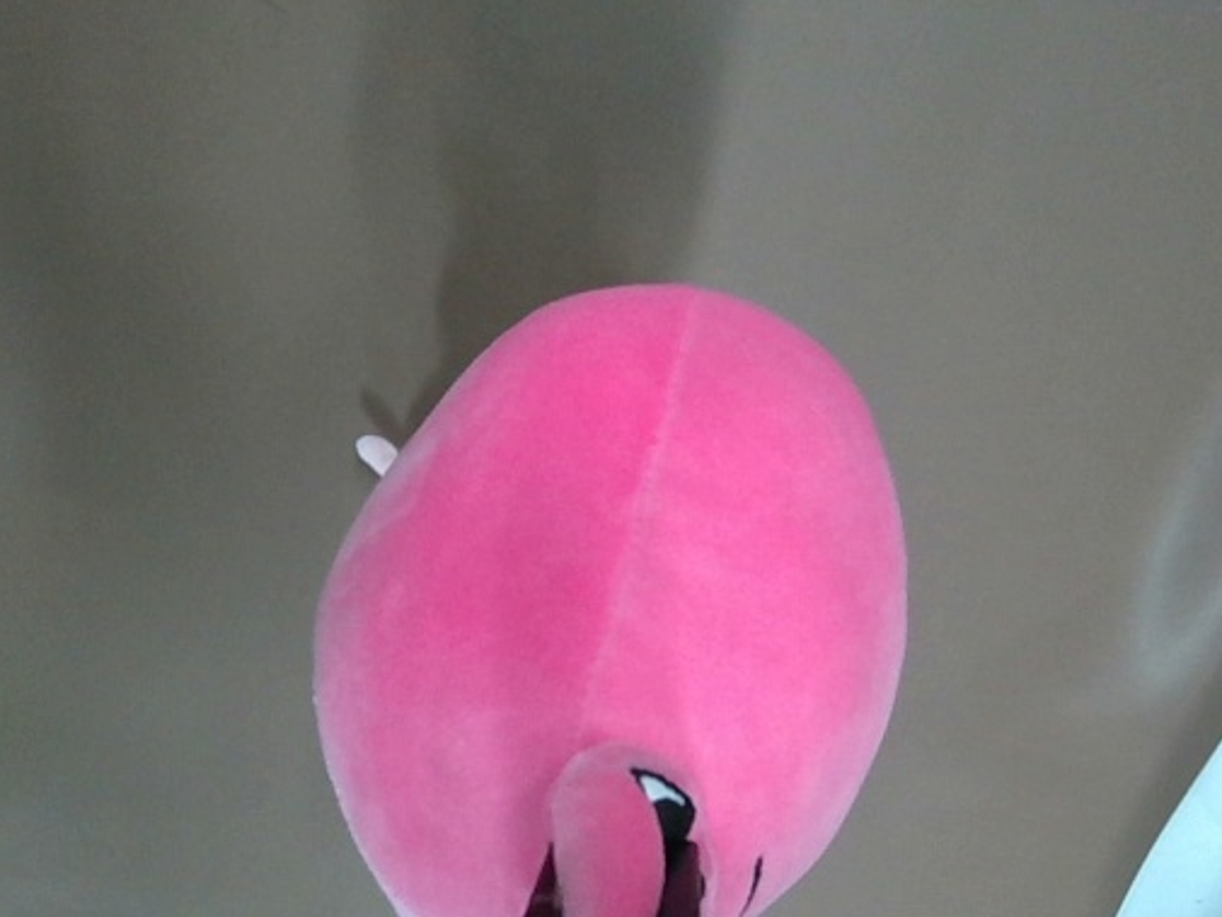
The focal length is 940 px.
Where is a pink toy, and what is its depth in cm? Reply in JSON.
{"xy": [618, 584], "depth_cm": 16.1}
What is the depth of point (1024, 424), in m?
0.57
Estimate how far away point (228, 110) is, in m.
0.46
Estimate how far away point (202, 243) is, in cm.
48.9
